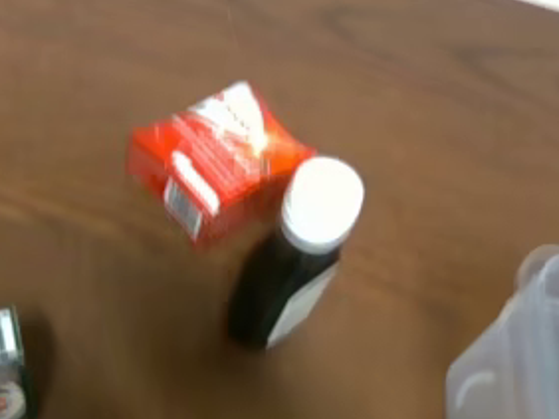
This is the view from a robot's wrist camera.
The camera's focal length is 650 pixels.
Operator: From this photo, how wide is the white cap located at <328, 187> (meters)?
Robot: It measures about 0.030 meters.
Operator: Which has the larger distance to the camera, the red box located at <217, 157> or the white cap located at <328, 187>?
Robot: It would be the red box.
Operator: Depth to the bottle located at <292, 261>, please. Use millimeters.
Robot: That's 280 millimeters.
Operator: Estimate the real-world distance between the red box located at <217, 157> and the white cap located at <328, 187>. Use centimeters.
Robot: ~11.2 centimeters
